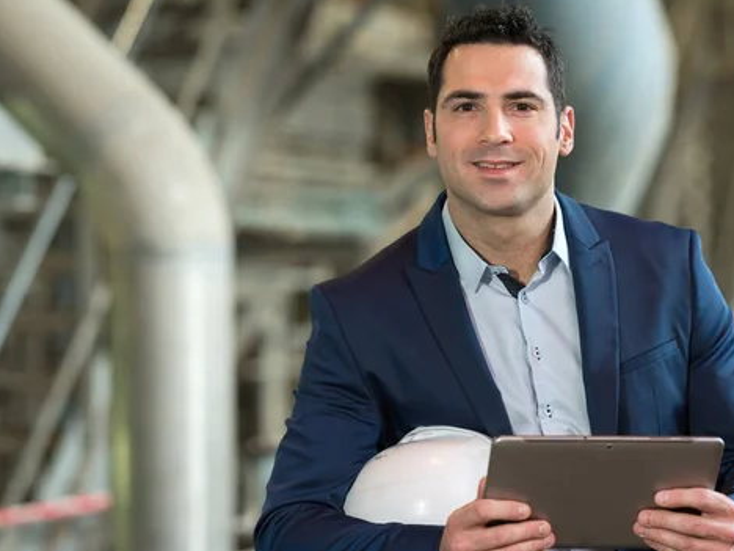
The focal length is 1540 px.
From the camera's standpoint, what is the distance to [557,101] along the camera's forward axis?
2.15 meters

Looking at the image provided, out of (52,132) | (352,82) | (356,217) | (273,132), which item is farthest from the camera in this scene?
(352,82)

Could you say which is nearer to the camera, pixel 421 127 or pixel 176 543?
pixel 176 543

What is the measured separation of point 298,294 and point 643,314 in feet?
55.9

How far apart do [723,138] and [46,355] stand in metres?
12.1

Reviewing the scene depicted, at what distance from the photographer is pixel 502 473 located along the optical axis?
6.05 feet

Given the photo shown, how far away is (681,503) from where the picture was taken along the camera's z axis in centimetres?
187

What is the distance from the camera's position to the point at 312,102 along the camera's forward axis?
52.8ft

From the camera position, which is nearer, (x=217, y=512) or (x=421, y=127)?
(x=217, y=512)

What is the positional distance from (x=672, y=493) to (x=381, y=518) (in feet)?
1.41

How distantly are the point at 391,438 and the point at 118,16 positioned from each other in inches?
345

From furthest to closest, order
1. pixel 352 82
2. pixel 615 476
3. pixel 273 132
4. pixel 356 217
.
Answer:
pixel 352 82 → pixel 273 132 → pixel 356 217 → pixel 615 476

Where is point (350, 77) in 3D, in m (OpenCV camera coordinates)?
(-0.18, -2.21, 17.21)

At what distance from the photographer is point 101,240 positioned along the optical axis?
262 inches

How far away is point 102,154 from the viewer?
240 inches

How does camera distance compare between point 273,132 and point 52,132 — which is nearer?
point 52,132

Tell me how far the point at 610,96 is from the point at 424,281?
2664mm

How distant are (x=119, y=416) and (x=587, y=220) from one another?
182 inches

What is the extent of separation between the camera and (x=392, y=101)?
19.2m

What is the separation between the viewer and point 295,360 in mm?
16877

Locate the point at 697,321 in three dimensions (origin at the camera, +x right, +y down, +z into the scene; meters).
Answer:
(0.47, 0.06, 2.16)

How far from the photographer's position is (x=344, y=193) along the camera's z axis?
483 inches

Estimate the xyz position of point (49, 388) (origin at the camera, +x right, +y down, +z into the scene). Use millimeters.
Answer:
(-2213, 787, 10760)
